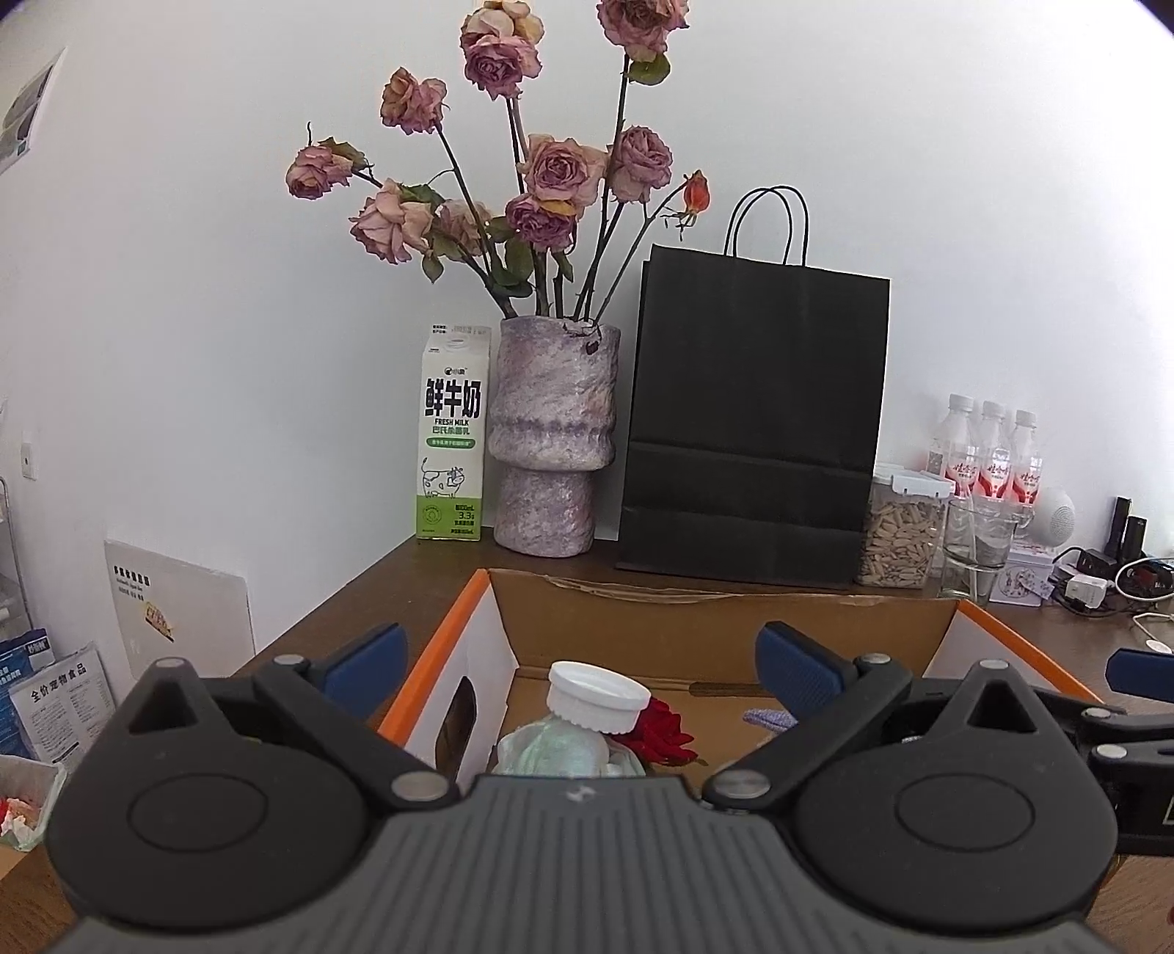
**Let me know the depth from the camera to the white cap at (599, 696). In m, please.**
0.196 m

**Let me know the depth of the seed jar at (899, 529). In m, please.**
0.519 m

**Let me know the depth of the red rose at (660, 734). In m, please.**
0.215 m

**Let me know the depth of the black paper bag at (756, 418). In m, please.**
0.516 m

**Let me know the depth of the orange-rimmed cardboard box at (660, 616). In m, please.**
0.322 m

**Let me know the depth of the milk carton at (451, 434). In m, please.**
0.566 m

